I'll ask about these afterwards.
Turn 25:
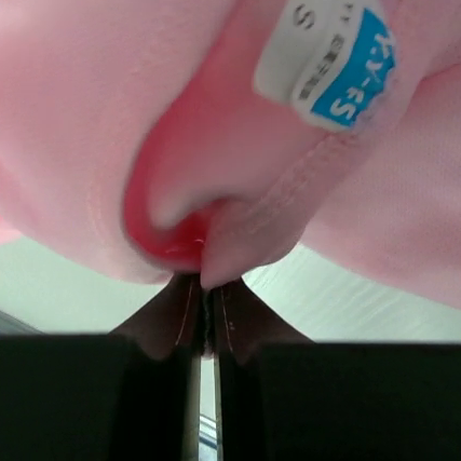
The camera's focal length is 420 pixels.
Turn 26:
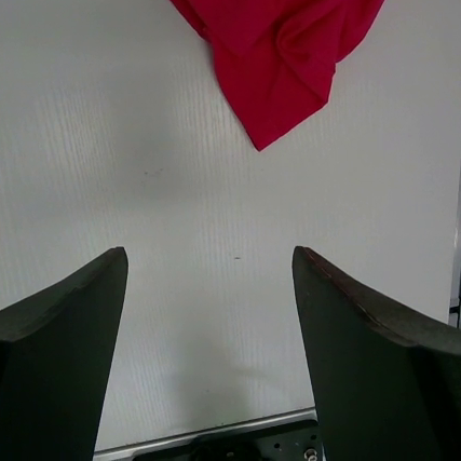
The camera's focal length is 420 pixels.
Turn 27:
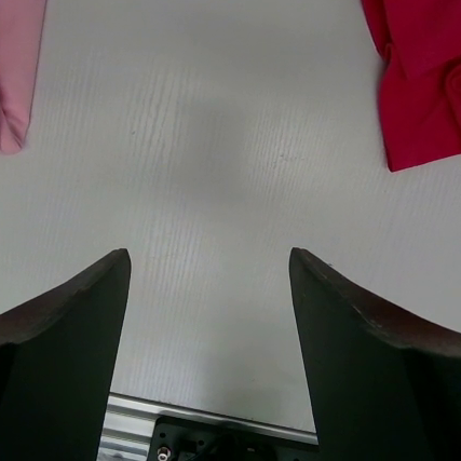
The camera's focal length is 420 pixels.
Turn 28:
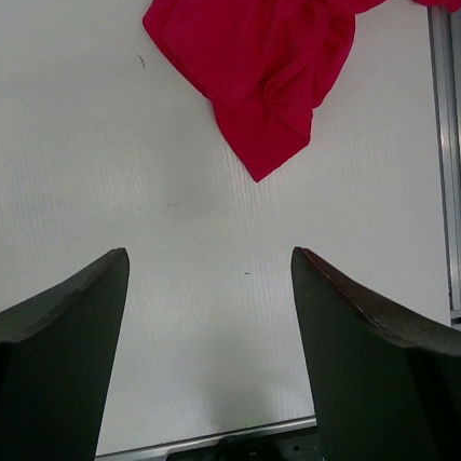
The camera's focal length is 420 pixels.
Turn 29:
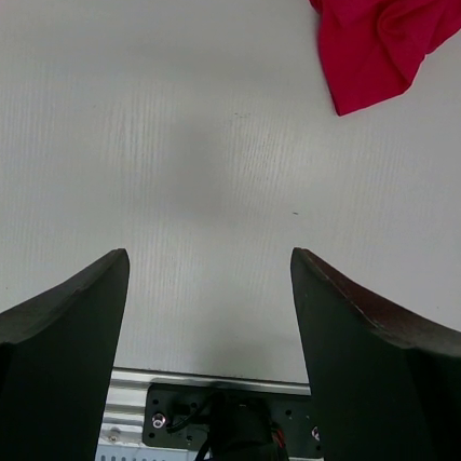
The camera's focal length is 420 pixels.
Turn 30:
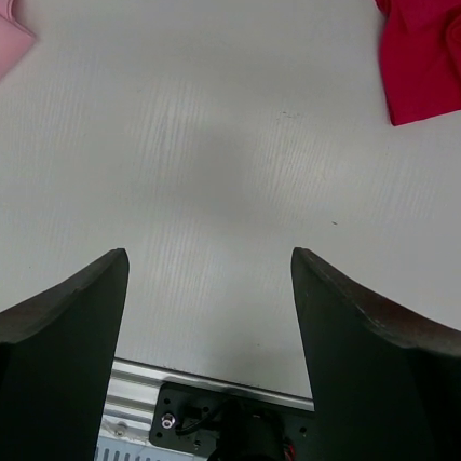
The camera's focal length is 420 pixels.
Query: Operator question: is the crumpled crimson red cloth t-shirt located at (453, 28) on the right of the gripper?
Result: Yes.
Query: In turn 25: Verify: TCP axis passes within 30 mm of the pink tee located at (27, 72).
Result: No.
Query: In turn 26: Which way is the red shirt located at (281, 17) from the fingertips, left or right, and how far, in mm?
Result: Right 53 mm.
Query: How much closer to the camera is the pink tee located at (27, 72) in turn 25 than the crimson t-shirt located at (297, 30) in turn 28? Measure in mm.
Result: 250 mm.
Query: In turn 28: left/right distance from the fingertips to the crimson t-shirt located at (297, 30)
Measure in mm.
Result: Right 78 mm.
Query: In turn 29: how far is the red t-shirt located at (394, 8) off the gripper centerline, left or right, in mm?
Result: Right 155 mm.
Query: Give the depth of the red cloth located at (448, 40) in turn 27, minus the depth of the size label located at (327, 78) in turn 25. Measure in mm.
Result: 222 mm.
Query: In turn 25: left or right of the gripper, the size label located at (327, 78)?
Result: Right.
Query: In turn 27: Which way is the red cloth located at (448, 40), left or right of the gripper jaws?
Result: Right.
